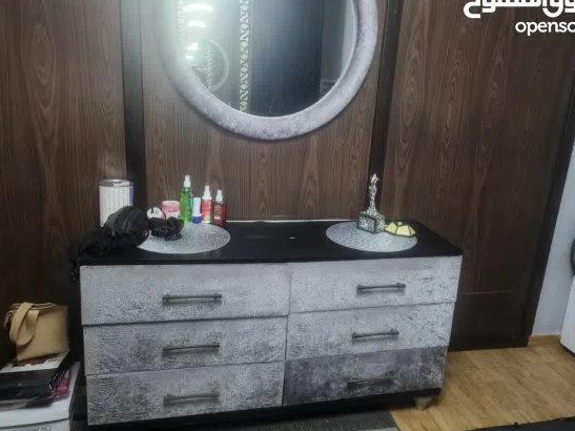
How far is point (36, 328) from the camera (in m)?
1.89
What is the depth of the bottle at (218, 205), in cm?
207.6
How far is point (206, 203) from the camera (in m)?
2.09
